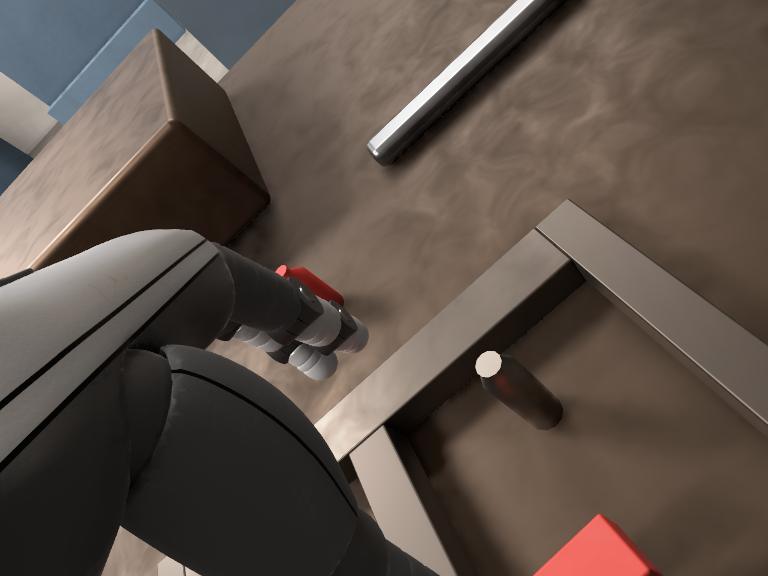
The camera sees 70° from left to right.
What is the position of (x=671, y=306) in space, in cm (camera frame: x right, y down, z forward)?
(18.4, 1.2, 35.1)

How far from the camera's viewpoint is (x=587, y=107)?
526 mm

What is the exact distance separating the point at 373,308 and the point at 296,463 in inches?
18.86

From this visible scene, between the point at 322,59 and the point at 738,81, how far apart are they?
2.218 feet

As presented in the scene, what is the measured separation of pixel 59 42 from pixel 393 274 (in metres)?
5.884

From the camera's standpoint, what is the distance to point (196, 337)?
0.351 feet

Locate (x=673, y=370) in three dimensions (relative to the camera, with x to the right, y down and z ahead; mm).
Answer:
(193, 55, 365)

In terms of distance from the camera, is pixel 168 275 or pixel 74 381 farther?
pixel 168 275

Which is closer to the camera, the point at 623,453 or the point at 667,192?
the point at 623,453

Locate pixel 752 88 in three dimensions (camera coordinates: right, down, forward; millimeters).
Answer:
(290, -157, 432)

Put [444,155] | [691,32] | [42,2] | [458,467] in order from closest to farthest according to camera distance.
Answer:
[458,467]
[691,32]
[444,155]
[42,2]

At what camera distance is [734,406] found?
1.067 ft

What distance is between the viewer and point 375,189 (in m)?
0.666

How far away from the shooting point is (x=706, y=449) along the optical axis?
332mm

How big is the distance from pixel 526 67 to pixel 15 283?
0.617 m

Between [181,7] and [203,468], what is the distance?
2.891 meters

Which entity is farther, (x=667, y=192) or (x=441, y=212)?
(x=441, y=212)

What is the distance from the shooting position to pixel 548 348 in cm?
42.7

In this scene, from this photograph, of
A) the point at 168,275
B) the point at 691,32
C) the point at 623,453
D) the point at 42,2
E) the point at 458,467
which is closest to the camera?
the point at 168,275

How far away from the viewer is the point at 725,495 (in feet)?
1.035

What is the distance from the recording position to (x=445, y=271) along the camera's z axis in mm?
531

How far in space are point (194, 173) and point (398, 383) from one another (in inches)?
17.59

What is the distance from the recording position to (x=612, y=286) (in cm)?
38.2
